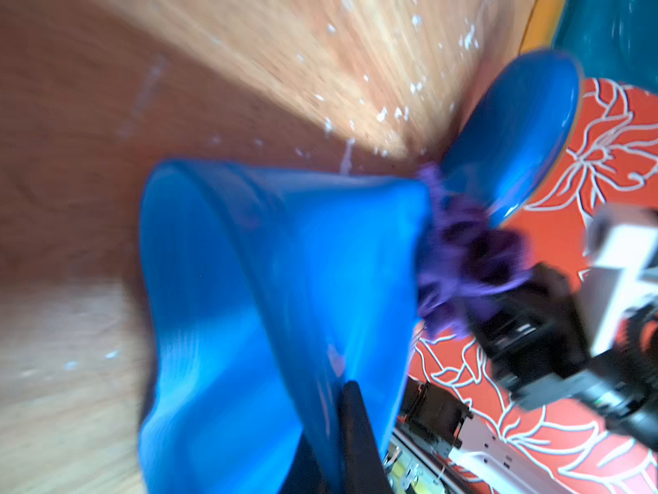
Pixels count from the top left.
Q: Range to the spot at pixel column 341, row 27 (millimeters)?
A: That's 103 millimeters.
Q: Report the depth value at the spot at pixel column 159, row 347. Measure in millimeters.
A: 88 millimeters from the camera.
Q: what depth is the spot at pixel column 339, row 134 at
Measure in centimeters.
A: I'd say 12.5 centimeters.
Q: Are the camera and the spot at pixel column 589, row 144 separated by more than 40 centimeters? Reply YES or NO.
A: YES
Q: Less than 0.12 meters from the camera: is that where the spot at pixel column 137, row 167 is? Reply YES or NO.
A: YES
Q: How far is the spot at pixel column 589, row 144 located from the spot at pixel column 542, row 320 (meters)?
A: Around 0.598 meters.
